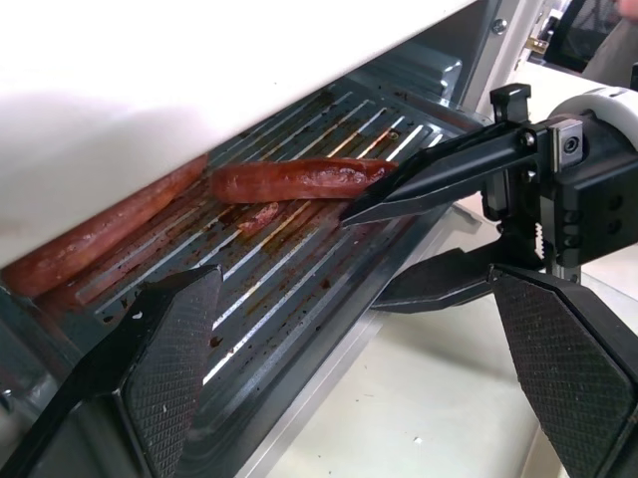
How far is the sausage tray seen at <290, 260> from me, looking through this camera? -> About 18.4 centimetres.
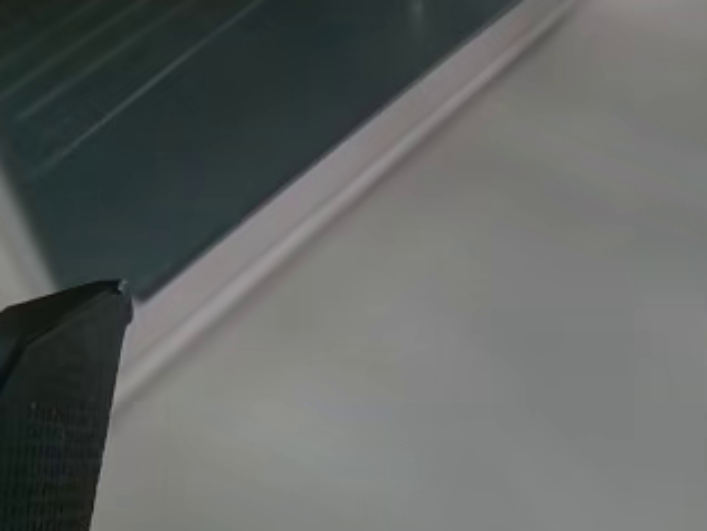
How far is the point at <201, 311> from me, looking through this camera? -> About 28.5 centimetres.
